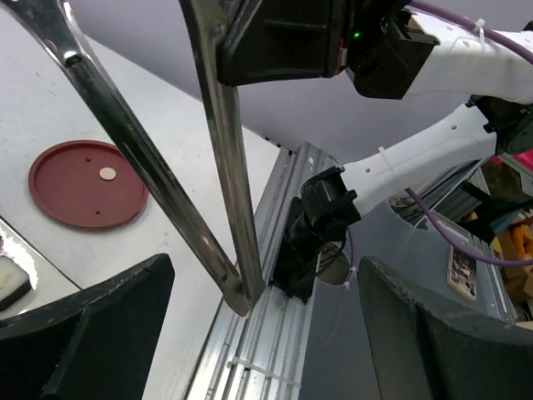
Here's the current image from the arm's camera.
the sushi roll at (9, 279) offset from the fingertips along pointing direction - 9.3 cm
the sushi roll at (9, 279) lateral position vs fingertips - 25.5 cm left
